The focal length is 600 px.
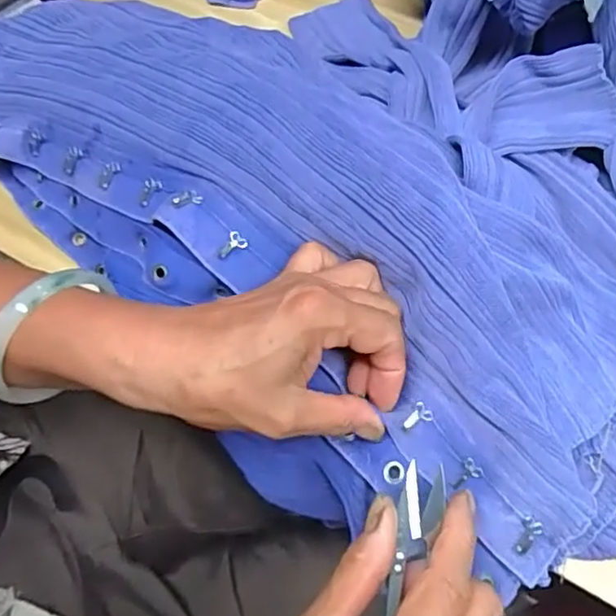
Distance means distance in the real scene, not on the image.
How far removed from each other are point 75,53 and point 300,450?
0.31 meters

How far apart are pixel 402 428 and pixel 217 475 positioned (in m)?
0.18

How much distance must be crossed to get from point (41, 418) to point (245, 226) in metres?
0.21

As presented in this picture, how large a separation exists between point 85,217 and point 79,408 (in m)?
0.13

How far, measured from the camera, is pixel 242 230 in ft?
1.17

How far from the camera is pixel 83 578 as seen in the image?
1.441ft

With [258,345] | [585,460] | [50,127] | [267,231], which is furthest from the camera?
[50,127]

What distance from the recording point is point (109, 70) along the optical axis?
1.355ft

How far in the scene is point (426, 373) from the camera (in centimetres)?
31.7

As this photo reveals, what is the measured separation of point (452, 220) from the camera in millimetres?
288

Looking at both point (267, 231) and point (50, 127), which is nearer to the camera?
point (267, 231)

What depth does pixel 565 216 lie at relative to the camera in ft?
1.11

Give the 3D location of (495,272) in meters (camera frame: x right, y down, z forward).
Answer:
(0.092, -0.018, 0.286)

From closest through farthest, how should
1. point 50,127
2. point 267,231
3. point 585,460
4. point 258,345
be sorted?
1. point 258,345
2. point 585,460
3. point 267,231
4. point 50,127

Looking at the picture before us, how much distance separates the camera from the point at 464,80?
0.41 metres

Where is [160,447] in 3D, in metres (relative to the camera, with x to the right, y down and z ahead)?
(-0.093, 0.088, 0.438)

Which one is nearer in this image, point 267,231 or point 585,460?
point 585,460

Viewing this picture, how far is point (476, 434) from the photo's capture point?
0.30 m

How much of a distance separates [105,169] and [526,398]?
11.38 inches

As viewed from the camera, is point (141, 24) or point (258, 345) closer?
point (258, 345)

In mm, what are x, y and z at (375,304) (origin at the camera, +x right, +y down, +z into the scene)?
(36, -3, 309)

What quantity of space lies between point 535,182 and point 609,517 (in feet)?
0.61

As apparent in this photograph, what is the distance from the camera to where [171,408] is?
28.7cm
